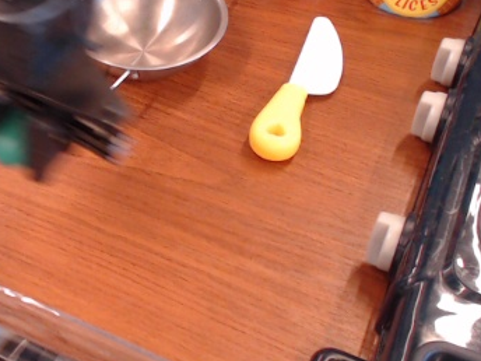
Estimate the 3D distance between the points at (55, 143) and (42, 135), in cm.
0.6
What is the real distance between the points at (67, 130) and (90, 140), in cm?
1.0
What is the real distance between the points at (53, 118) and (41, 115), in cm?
0.8
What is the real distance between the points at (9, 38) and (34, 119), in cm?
4.4
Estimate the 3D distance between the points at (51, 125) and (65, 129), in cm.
0.6
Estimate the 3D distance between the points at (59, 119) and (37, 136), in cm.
1.3
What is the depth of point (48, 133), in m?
0.340
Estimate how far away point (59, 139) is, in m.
0.342
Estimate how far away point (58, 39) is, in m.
0.323
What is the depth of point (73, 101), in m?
0.329
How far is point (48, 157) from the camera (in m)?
0.354
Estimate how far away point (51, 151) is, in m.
0.349
